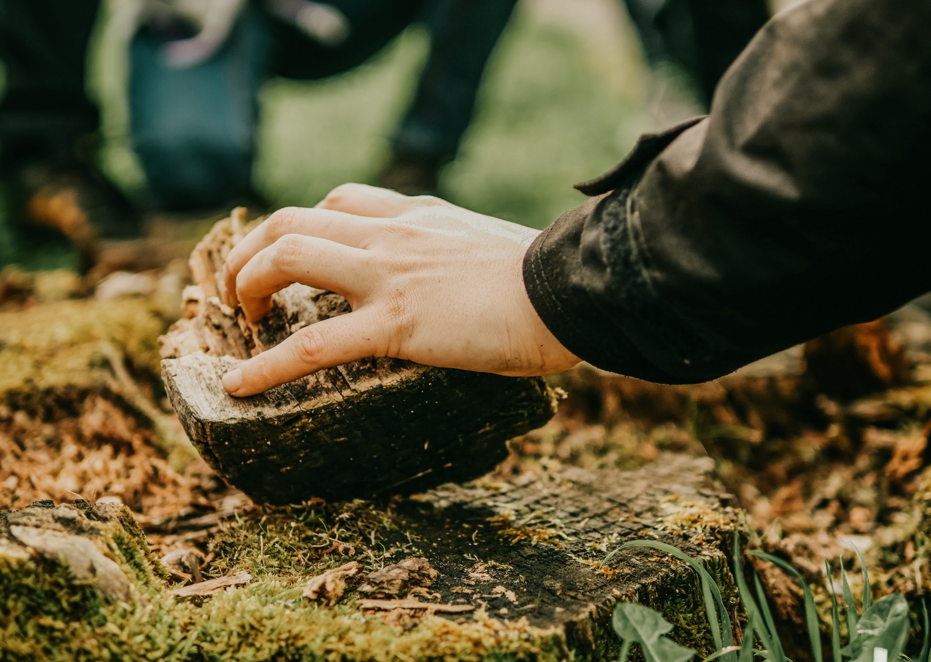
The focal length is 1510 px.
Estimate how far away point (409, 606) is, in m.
0.499
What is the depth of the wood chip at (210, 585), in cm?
51.1
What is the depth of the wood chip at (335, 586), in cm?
50.3
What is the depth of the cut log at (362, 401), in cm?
54.4
